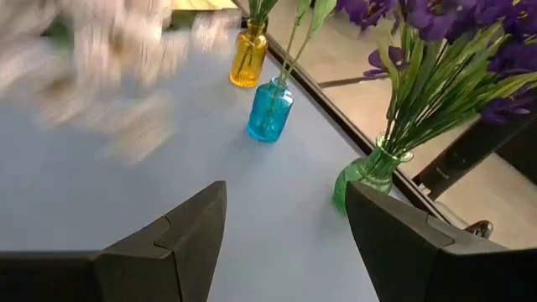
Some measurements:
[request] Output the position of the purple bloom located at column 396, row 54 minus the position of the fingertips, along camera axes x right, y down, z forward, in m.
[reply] [0.118, -0.112, 0.159]
